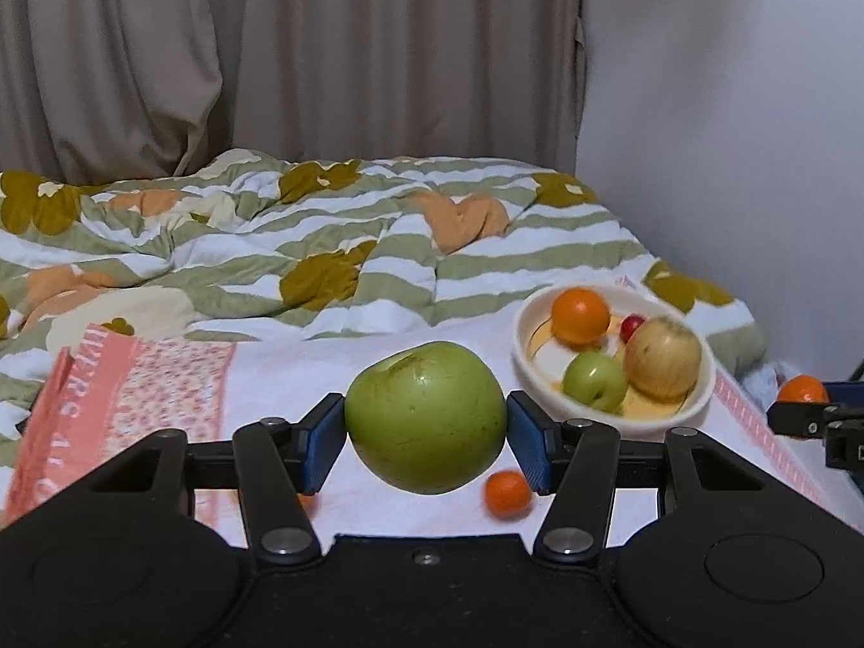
Does the green apple at pixel [424, 415] stretch wider than 2cm?
yes
which one is more distant the white bowl or the green apple at pixel [424, 415]
the white bowl
Give me the direct distance from the white bowl at pixel [535, 312] to the green apple at pixel [424, 415]. Answer in centimeters.
about 34.7cm
